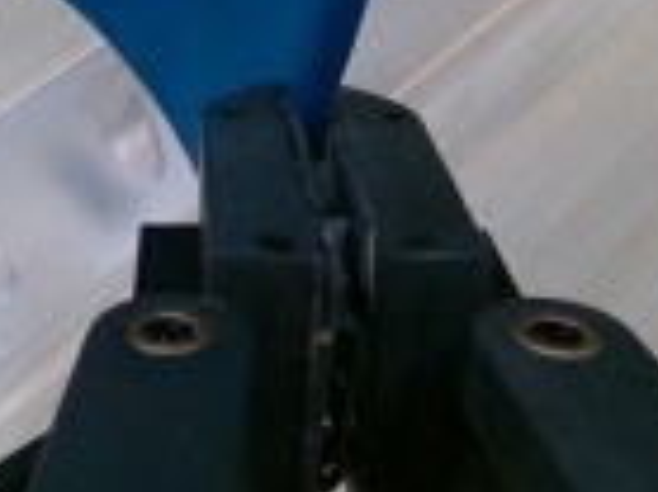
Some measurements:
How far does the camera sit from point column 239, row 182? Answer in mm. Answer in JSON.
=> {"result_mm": 93}
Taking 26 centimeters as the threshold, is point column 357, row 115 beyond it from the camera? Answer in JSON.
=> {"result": false}
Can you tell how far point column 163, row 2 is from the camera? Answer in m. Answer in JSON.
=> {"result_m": 0.158}
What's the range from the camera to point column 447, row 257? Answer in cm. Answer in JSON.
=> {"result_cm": 8.3}
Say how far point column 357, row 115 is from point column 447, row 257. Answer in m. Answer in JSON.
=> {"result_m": 0.035}
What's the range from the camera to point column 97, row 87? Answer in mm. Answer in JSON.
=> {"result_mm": 187}
